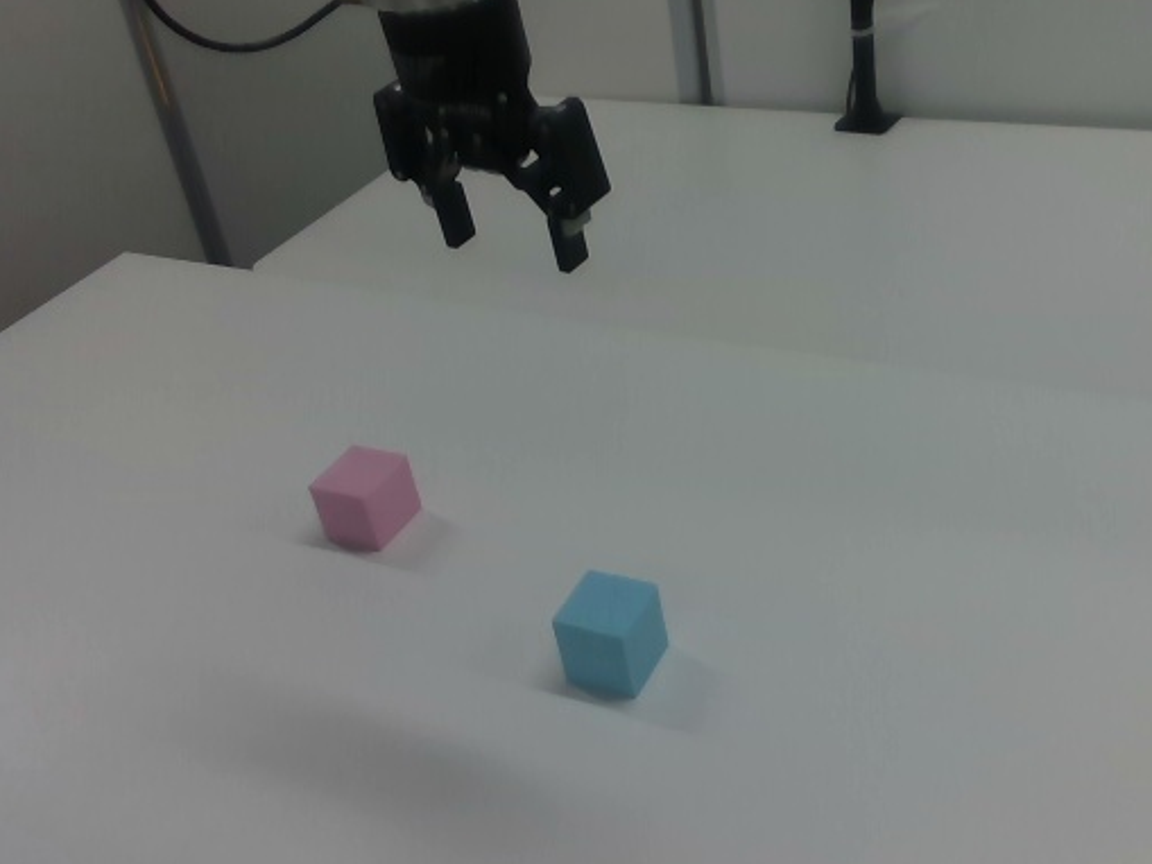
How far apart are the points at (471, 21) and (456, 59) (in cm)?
2.2
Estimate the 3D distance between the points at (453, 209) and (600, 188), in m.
0.120
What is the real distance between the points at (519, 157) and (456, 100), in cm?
5.3
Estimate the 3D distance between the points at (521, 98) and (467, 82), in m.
0.035
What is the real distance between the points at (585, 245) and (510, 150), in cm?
7.1
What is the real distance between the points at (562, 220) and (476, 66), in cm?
10.1
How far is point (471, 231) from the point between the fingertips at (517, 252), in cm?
4.4
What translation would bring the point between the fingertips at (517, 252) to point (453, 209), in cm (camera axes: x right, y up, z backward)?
-4.0, 2.8, -0.9
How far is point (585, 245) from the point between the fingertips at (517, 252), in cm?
5.6
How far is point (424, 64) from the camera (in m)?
0.733
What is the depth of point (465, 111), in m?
0.775
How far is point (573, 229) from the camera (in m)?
0.789
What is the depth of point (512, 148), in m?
0.771
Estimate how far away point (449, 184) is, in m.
0.842
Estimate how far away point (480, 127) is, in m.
0.769
